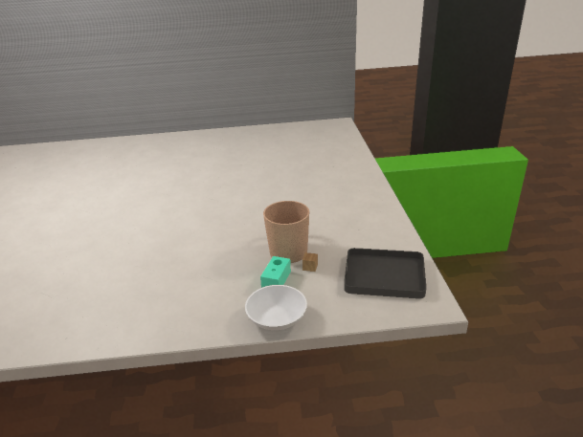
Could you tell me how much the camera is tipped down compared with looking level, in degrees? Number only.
32
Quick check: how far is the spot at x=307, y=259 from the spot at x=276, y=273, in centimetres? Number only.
7.9
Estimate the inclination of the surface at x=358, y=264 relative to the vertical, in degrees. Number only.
90
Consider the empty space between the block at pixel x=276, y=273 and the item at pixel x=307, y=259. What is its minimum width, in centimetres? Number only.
2.4
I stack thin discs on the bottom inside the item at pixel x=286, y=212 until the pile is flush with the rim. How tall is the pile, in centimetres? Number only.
9.8
